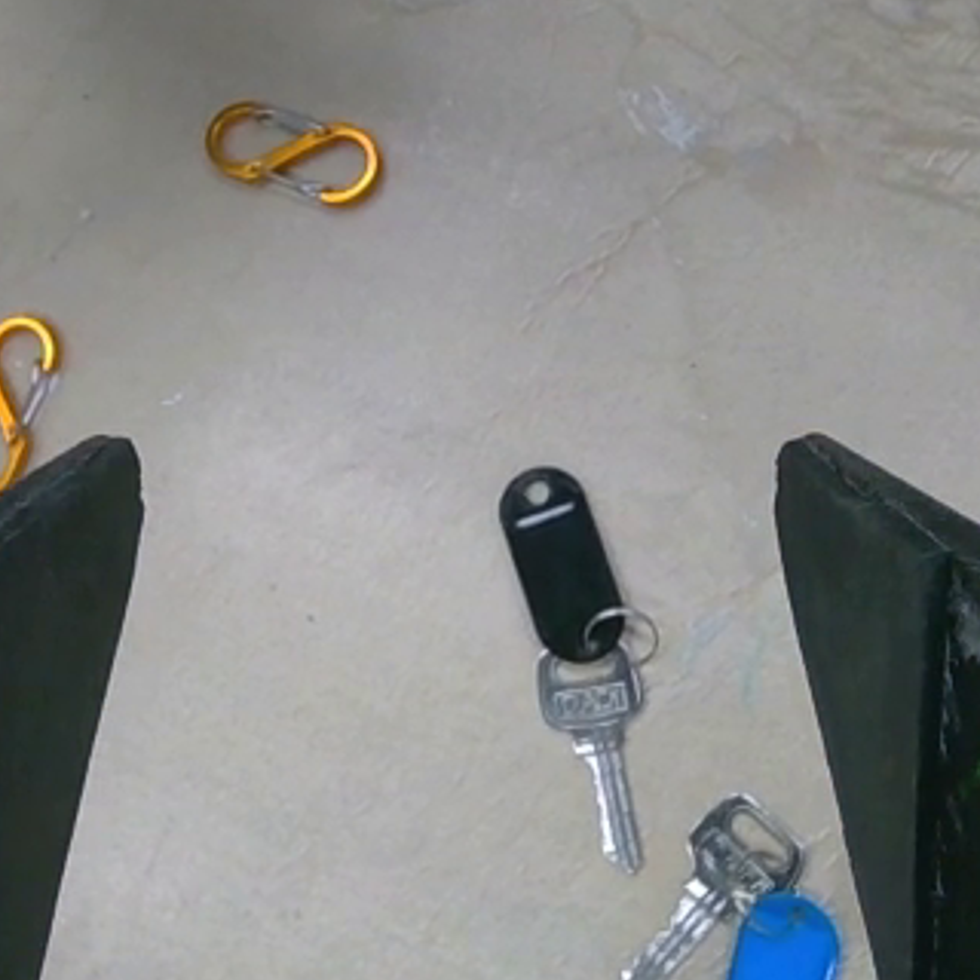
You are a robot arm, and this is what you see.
Which edge should a side-to-side scan start from, left or right, if the blue tag at pixel (782, 969) is meant to come after the black-tagged key at pixel (571, 586)?
=> Left
If the black-tagged key at pixel (571, 586) were nudged slightly to the left from the camera's view, would the black-tagged key at pixel (571, 586) and the blue tag at pixel (782, 969) end up closer together or further apart?
=> Further apart
When handing tools across in bottom-to-top image order, which of the black-tagged key at pixel (571, 586) or the blue tag at pixel (782, 969) passes over first?
=> The blue tag
